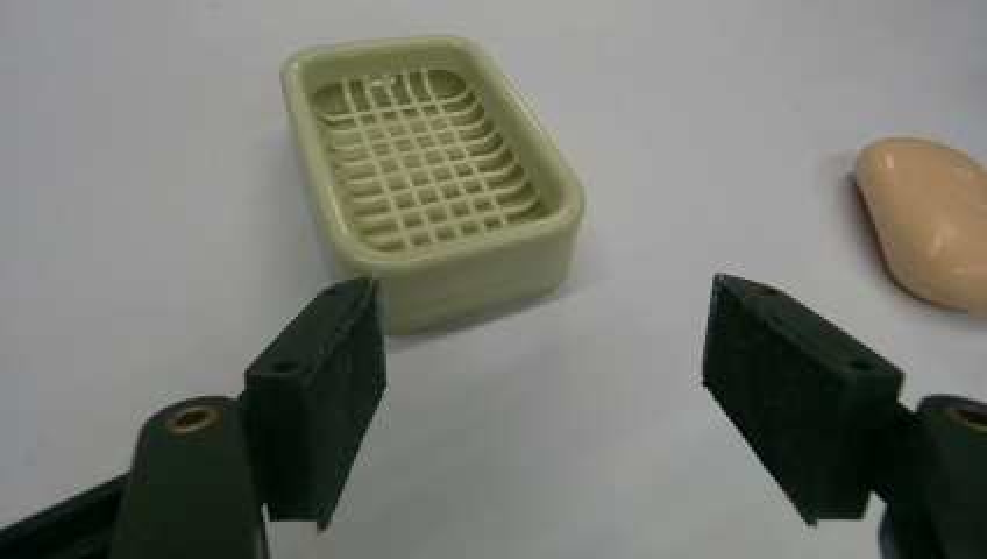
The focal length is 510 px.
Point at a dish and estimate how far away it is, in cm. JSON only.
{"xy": [431, 175], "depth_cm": 18.8}
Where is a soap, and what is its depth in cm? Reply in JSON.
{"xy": [932, 220], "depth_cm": 19.6}
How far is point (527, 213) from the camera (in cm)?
18.2
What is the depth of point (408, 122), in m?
0.206
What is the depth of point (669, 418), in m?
0.157
